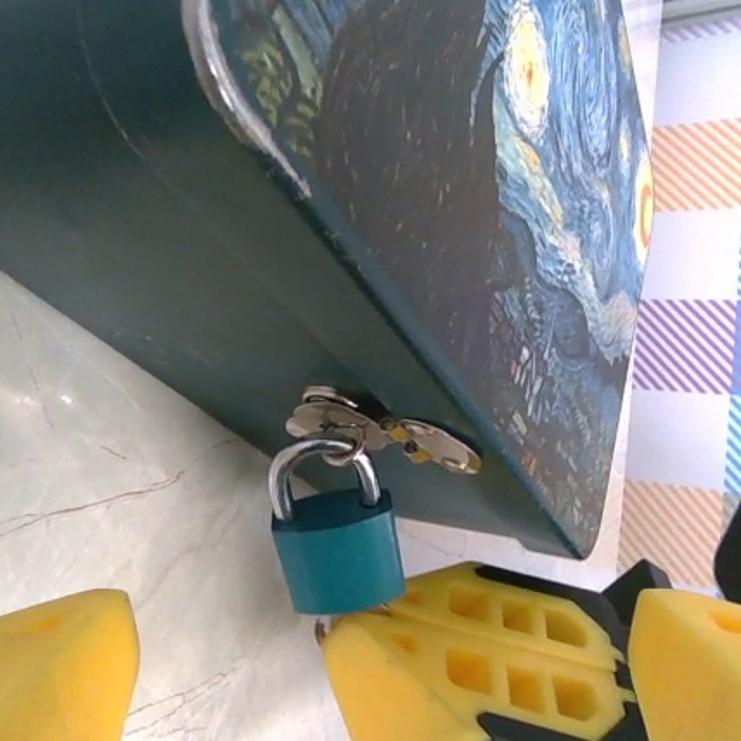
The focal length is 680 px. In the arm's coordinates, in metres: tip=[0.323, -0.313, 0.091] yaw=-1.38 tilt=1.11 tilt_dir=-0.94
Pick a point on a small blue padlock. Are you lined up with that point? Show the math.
Small blue padlock: at (335, 547)
Spot straight below the gripper: (50, 548)
Gap right in the image ≈ 0.030 m
Gap up in the image ≈ -0.002 m
Image right, in the arm's axes = (cos(yaw), sin(yaw)) = (cos(-1.38), sin(-1.38)) = (0.190, -0.982)
Image up, in the arm's axes = (-sin(yaw), cos(yaw)) = (0.982, 0.190)
Move = gap right × image right + gap up × image up = 0.030 × (0.190, -0.982) + (-0.002) × (0.982, 0.190) = (0.004, -0.030) m
Target = tip + move = (0.323, -0.313) + (0.004, -0.030) = (0.327, -0.343) m
Distance to move = √(0.004² + (-0.030)²) = 0.030 m
Lined up (within 0.02 m)? 0.030 ≥ 0.02, so no
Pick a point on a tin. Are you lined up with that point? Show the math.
Tin: at (405, 177)
Spot straight below the gripper: (50, 548)
Gap right in the image ≈ -0.005 m, after correcting for the viewing angle (in raw pixels, the point is right of the landing spot)
Gap up in the image ≈ 0.059 m
Image right, in the arm's axes = (cos(yaw), sin(yaw)) = (cos(-1.38), sin(-1.38)) = (0.190, -0.982)
Image up, in the arm's axes = (-sin(yaw), cos(yaw)) = (0.982, 0.190)
Move = gap right × image right + gap up × image up = -0.005 × (0.190, -0.982) + 0.059 × (0.982, 0.190) = (0.057, 0.016) m
Target = tip + move = (0.323, -0.313) + (0.057, 0.016) = (0.380, -0.297) m
Distance to move = √(0.057² + 0.016²) = 0.059 m
Lined up (within 0.02 m)? 0.059 ≥ 0.02, so no
